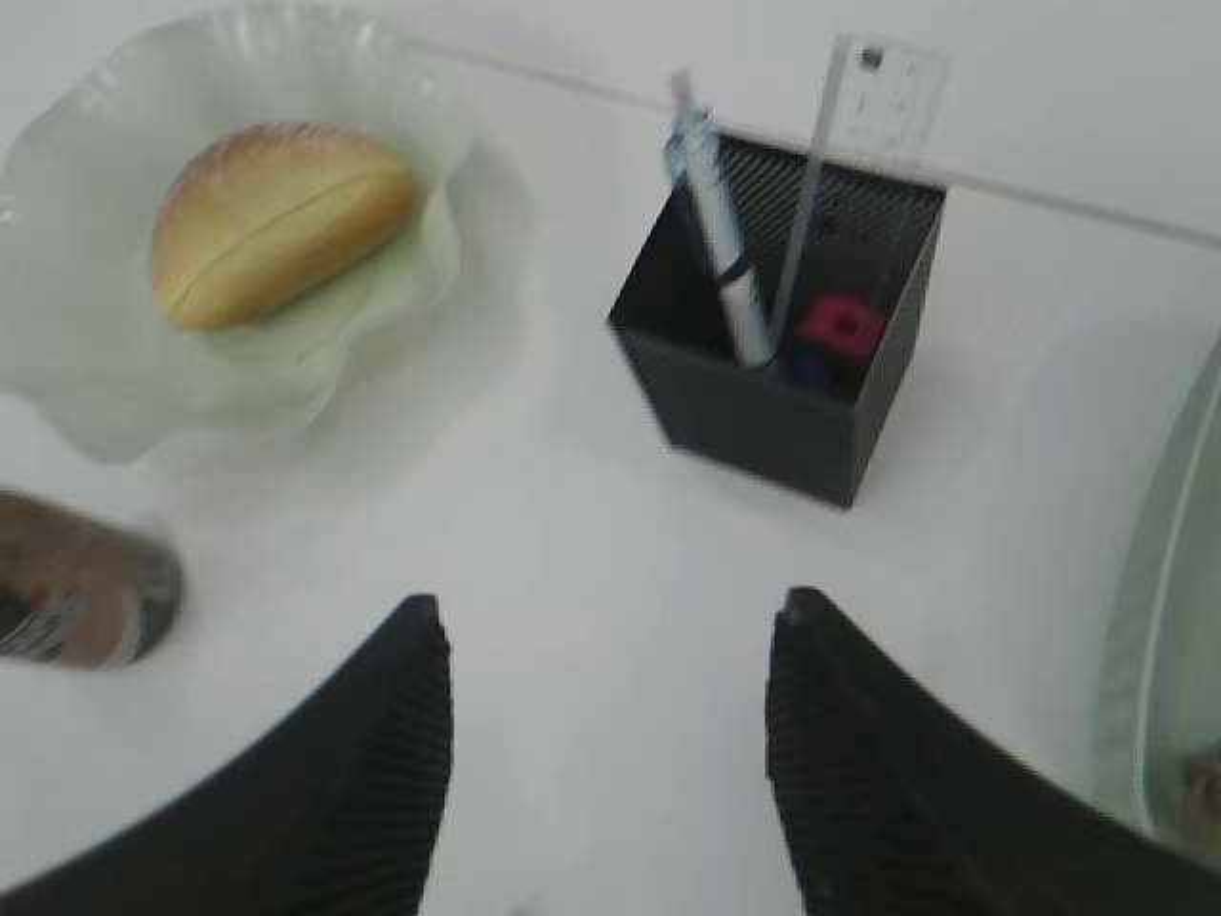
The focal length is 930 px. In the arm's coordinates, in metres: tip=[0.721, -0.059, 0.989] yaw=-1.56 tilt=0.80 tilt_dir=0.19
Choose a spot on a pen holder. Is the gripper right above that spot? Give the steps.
Pen holder: pixel (798, 420)
Where the gripper would land: (712, 712)
Error right in the image ≈ 0.033 m
Error up in the image ≈ 0.073 m
Image right, in the arm's axes = (cos(yaw), sin(yaw)) = (cos(-1.56), sin(-1.56)) = (0.011, -1.000)
Image up, in the arm's axes = (-sin(yaw), cos(yaw)) = (1.000, 0.011)
Move = error right × image right + error up × image up = 0.033 × (0.011, -1.000) + 0.073 × (1.000, 0.011) = (0.073, -0.032) m
Target = tip + move = (0.721, -0.059) + (0.073, -0.032) = (0.794, -0.091) m
Distance to move = √(0.073² + (-0.032)²) = 0.080 m
Lined up (within 0.02 m)? 0.080 ≥ 0.02, so no
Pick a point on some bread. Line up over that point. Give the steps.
Bread: pixel (281, 205)
Where the gripper would land: (712, 712)
Error right in the image ≈ -0.154 m
Error up in the image ≈ 0.190 m
Image right, in the arm's axes = (cos(yaw), sin(yaw)) = (cos(-1.56), sin(-1.56)) = (0.011, -1.000)
Image up, in the arm's axes = (-sin(yaw), cos(yaw)) = (1.000, 0.011)
Move = error right × image right + error up × image up = -0.154 × (0.011, -1.000) + 0.190 × (1.000, 0.011) = (0.188, 0.156) m
Target = tip + move = (0.721, -0.059) + (0.188, 0.156) = (0.909, 0.097) m
Distance to move = √(0.188² + 0.156²) = 0.244 m
Lined up before moving (within 0.02 m)? 0.244 ≥ 0.02, so no
